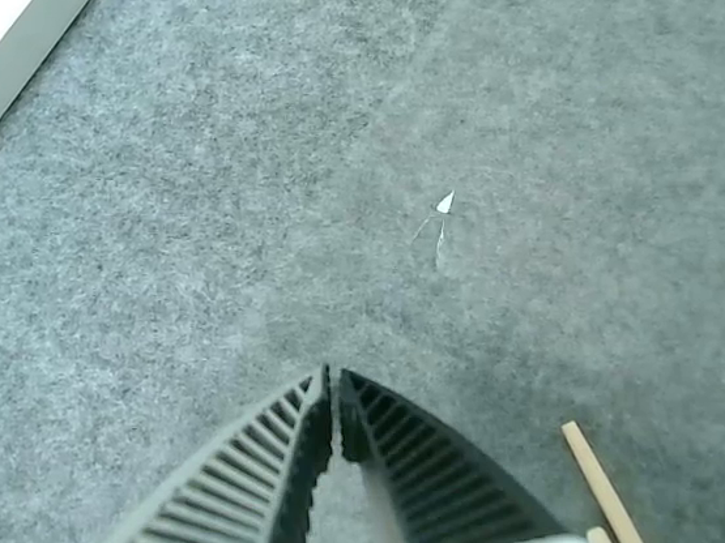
- camera to the point at 655,118 distance pls
No need to be exact. Tell me briefly.
- I'd estimate 8 in.
- Please give distance of the point at 623,174 from the point at 461,131. No need to be exact. Tell me briefly.
- roughly 2 in
- Between the point at 447,527 and the point at 461,131, what's closest to the camera? Tell me briefly.
- Looks like the point at 447,527.
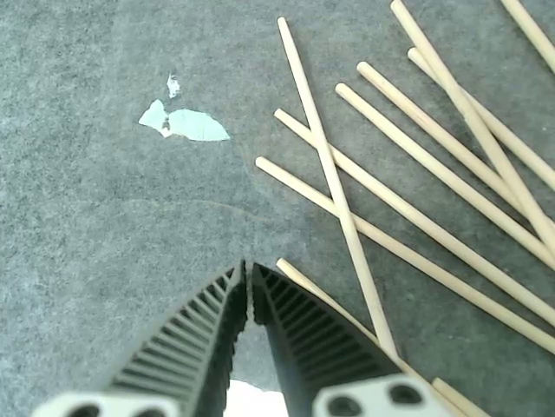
- camera to the point at 81,250 distance pls
No need to be exact. Tell me briefly.
- I'd estimate 8 in.
- Please give distance of the point at 81,250 from the point at 441,244. No need to be exact. Tell me briefly.
- roughly 7 in
- Between the point at 330,55 and the point at 441,244, what's closest to the camera? Tell me briefly.
- Looks like the point at 441,244.
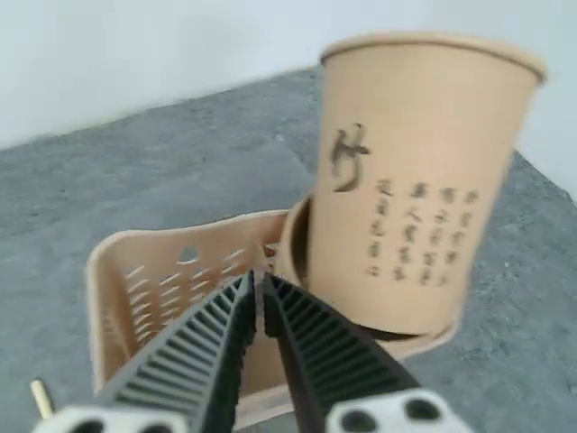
- camera to the point at 85,147 distance pls
No need to be exact. Tell me briefly.
- I'd estimate 15 in.
- Please give distance of the point at 198,342 from the point at 85,147. No need to be exact. Tell me briefly.
- roughly 13 in
- Between the point at 198,342 and the point at 97,198, what's closest to the camera? Tell me briefly.
- Looks like the point at 198,342.
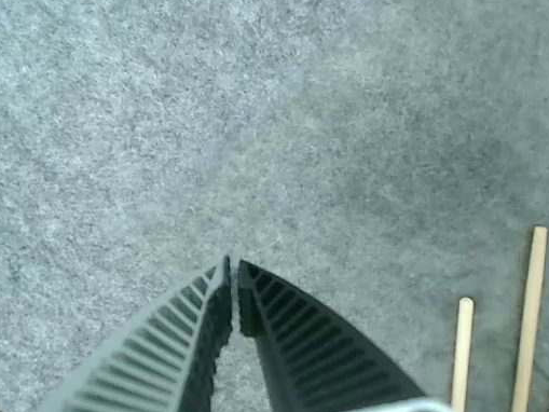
- camera to the point at 307,122 distance pls
No need to be exact. Tell me briefly.
- I'd estimate 7 in.
- Please give distance of the point at 69,174 from the point at 339,40. No need to be exact. Tell me briefly.
- roughly 5 in
- Between the point at 146,316 and the point at 69,174, what's closest to the camera? Tell me briefly.
- Looks like the point at 146,316.
